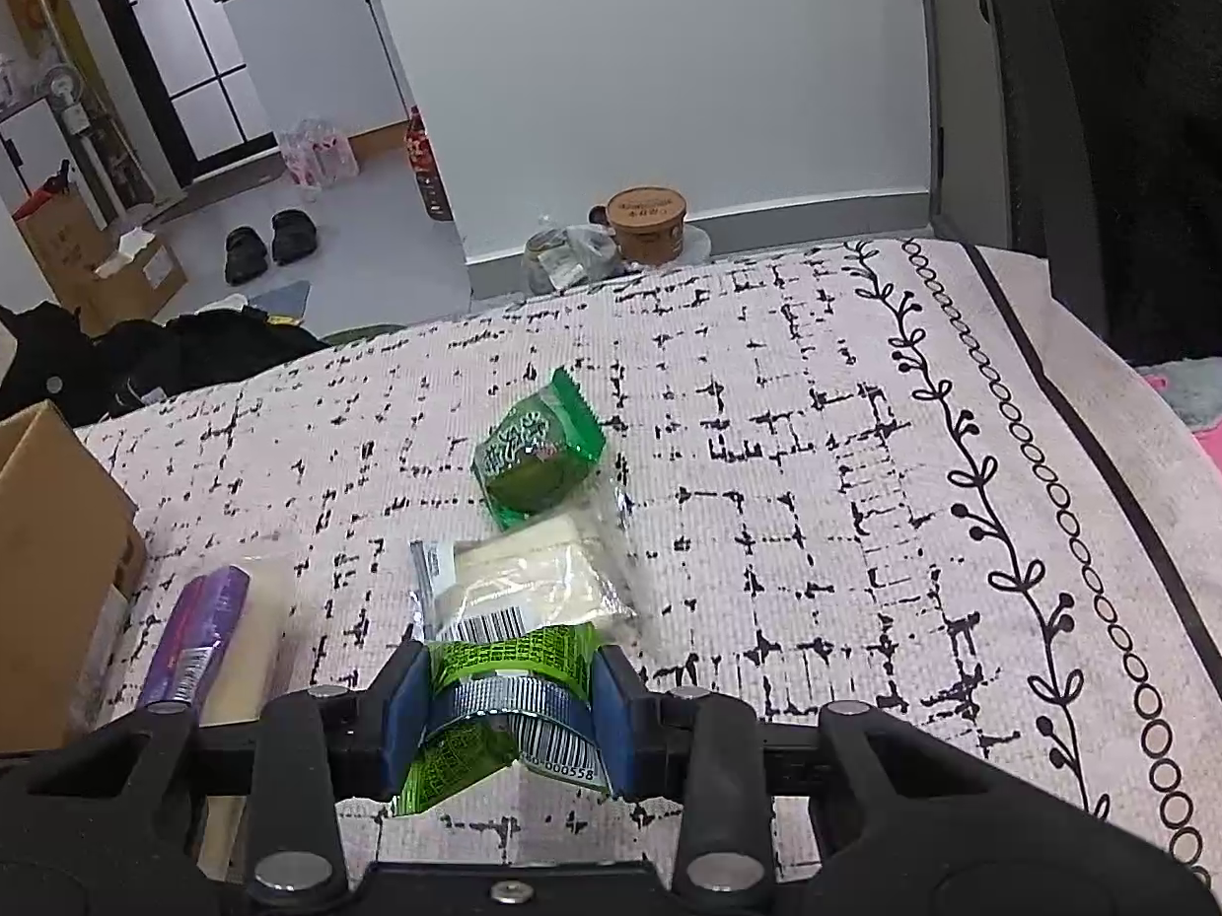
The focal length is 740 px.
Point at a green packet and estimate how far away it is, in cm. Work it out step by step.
Location: (542, 449)
Endpoints: (485, 496), (590, 409)
Size in the image = √((590 − 485)² + (496 − 409)²) = 136 px
True size ≈ 4.9 cm
Depth = focal length × true size / size in the image = 740 × 4.9 / 136 = 26.7 cm
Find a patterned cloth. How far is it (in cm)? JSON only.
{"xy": [849, 470], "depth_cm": 24.3}
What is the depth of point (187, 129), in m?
2.718
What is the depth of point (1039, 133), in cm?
20.1
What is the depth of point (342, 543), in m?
0.302
